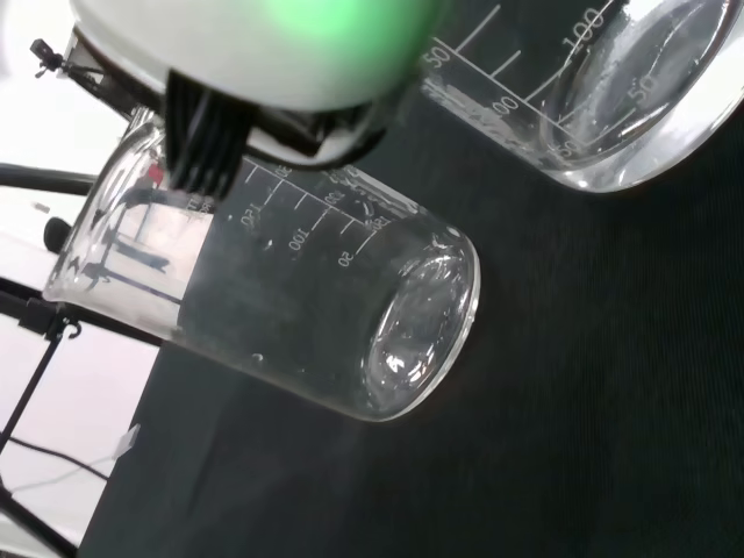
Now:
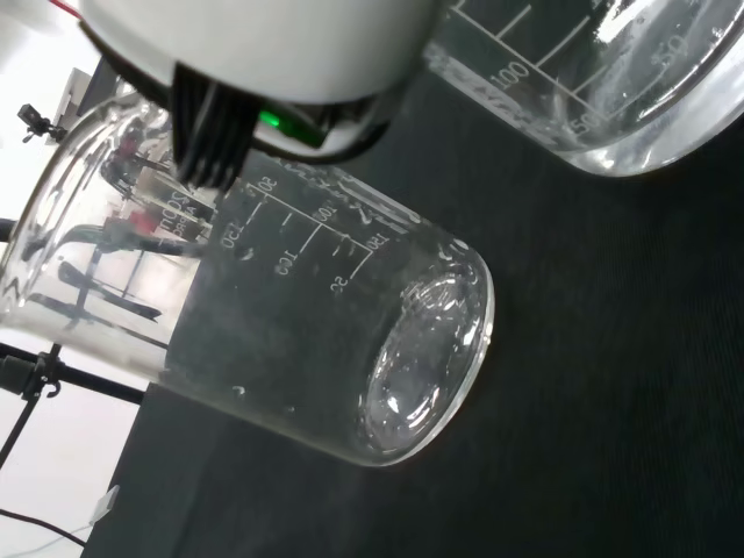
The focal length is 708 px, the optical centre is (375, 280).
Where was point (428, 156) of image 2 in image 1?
[431, 136]
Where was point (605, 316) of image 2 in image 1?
[568, 305]
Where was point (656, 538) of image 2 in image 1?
[589, 491]
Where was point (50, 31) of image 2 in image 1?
out of view
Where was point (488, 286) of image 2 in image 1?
[475, 269]
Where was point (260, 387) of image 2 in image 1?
[273, 351]
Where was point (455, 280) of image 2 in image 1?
[447, 261]
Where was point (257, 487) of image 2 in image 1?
[269, 433]
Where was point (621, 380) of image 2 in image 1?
[575, 361]
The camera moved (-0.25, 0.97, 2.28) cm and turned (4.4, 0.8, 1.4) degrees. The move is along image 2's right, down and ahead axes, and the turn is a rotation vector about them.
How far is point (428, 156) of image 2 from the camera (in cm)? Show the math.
Same point in image 1: (431, 136)
Lens distortion: small
Without the rotation = (431, 136) rotated by (-4.4, -0.8, -1.4) degrees = (418, 191)
Parallax in y = 191 − 156 = 35 px
Pixels from centre = 191 − 280 = -89 px
Depth = (focal length × move down − pixels from centre × move ahead) ÷ parallax = (708 × 0.97 − (-89) × 2.28) ÷ 35 = (686.76 − (-202.92)) ÷ 35 = 889.68 ÷ 35 = 25.4 cm
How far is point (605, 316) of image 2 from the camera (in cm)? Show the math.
Same point in image 1: (568, 305)
Lens distortion: small
Without the rotation = (568, 305) rotated by (-4.4, -0.8, -1.4) degrees = (560, 355)
Parallax in x = 560 − 605 = -45 px
Pixels from centre = 560 − 375 = 185 px
Depth = (focal length × move right − pixels from centre × move ahead) ÷ parallax = (708 × (-0.25) − 185 × 2.28) ÷ (-45) = (-177 − 421.8) ÷ (-45) = -598.8 ÷ (-45) = 13.3 cm
